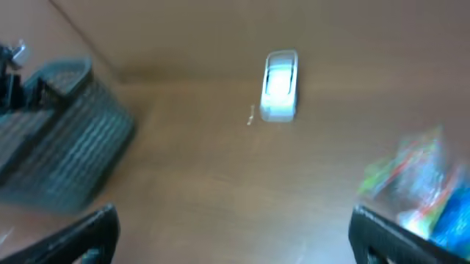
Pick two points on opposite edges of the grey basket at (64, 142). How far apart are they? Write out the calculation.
Physical size ≈ 44.7 cm
Edges: (67, 61), (67, 211)
Size in pixels = 211 - 61 = 150 px
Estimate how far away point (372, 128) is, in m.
0.56
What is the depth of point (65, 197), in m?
0.65
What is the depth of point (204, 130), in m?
0.74
